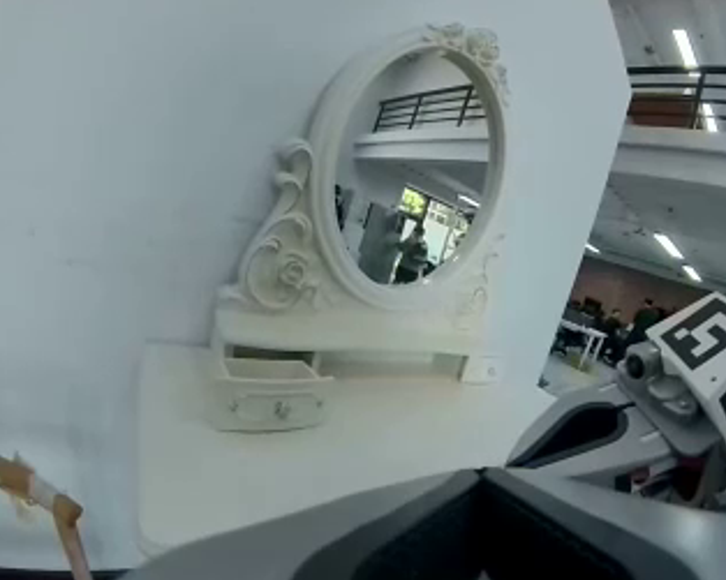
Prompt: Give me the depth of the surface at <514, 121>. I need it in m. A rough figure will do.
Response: I'd say 0.96 m.

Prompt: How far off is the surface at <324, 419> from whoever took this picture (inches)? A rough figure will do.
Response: About 24 in from the camera.

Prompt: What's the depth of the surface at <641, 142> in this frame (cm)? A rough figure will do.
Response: 275 cm, roughly.

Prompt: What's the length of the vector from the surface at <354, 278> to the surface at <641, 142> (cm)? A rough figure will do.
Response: About 380 cm, straight-line.

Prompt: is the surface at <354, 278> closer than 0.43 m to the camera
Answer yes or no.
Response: No

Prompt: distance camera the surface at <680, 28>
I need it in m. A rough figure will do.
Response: The depth is 2.23 m.

